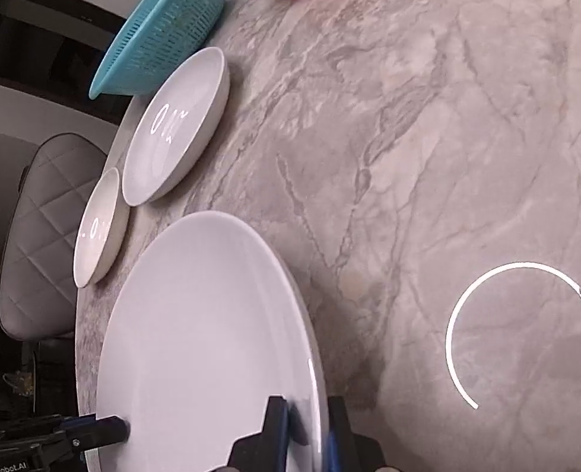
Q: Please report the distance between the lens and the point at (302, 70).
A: around 243 millimetres
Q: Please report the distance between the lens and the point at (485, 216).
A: around 128 millimetres
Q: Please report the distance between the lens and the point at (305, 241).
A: around 189 millimetres
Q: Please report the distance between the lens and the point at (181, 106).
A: around 370 millimetres
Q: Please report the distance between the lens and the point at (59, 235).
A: around 677 millimetres
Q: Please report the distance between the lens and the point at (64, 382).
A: around 2434 millimetres
